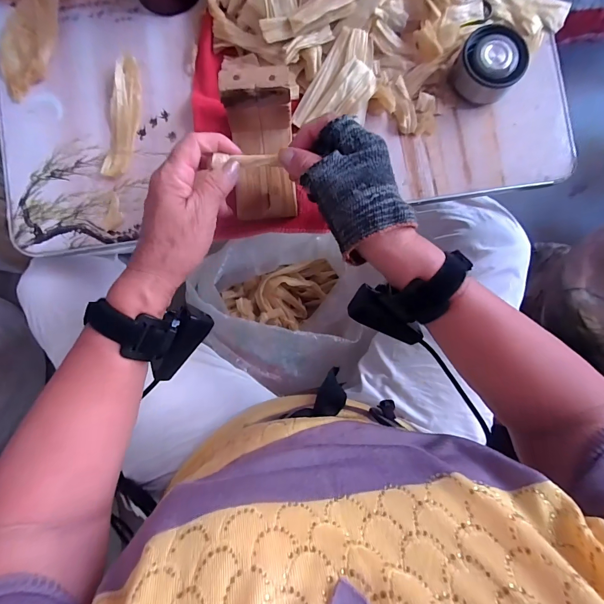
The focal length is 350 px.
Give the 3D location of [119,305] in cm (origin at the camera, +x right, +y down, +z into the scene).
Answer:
(-13.6, 0.3, 25.8)

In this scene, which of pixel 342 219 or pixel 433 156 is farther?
pixel 433 156

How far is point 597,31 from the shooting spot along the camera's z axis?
780 millimetres

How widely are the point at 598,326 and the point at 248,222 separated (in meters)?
0.551

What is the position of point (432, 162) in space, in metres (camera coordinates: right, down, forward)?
(0.139, -0.149, 0.370)

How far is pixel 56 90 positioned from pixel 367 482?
0.475 metres

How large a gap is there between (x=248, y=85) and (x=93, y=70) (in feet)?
0.679

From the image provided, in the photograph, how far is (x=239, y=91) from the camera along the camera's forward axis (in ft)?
0.953

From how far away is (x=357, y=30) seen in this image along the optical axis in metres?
0.343

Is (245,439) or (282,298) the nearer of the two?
(245,439)

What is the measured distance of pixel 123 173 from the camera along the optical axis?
36.0 cm

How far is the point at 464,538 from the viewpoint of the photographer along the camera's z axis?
18.4 centimetres

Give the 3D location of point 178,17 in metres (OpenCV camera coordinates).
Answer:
(-0.133, -0.305, 0.371)

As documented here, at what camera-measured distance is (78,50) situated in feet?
1.207

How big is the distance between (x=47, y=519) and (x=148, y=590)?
115mm

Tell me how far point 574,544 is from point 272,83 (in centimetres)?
37.0

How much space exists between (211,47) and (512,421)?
46.0 centimetres

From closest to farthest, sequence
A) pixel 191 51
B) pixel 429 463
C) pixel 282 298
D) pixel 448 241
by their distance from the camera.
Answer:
pixel 429 463
pixel 191 51
pixel 448 241
pixel 282 298

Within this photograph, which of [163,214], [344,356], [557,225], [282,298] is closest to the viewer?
[163,214]

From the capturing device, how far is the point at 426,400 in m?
0.418

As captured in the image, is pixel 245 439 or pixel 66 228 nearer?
pixel 245 439

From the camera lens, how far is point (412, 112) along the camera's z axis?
35.9 centimetres

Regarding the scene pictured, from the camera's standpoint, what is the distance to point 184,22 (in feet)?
1.218
